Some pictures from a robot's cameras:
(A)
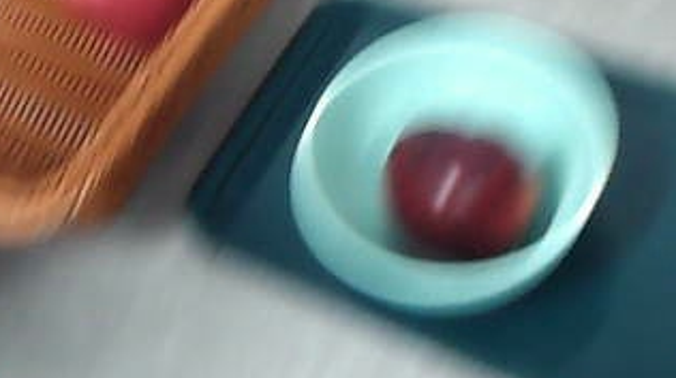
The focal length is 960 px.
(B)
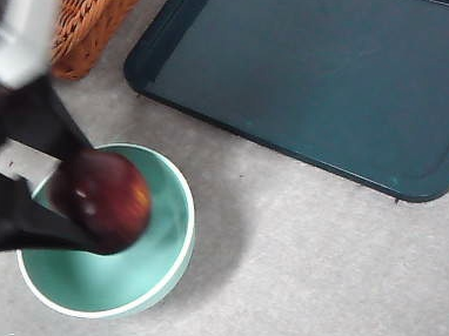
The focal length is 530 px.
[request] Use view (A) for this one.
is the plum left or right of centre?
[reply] right
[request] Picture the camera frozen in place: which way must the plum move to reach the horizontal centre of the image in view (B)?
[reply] right
